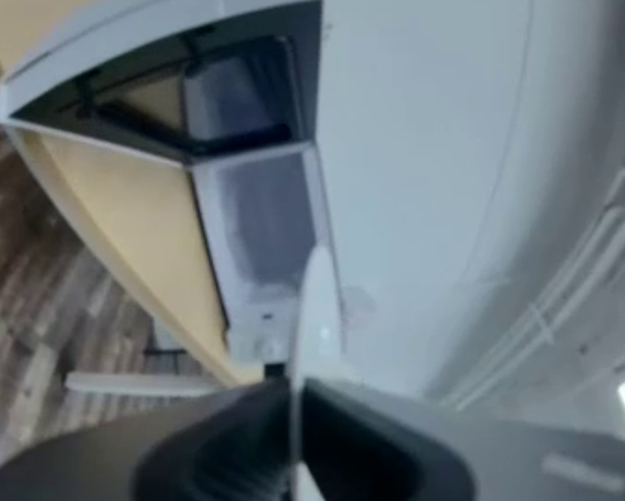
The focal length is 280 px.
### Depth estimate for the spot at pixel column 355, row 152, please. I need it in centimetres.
I'd estimate 128.1 cm.

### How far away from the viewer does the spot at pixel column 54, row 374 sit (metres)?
It's roughly 0.646 m from the lens.

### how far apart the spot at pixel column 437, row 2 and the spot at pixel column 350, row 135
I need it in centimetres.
67.7 cm or so.

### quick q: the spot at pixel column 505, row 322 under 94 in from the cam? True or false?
False

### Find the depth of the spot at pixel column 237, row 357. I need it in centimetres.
Maybe 53.6 cm.

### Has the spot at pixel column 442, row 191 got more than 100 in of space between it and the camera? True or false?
False

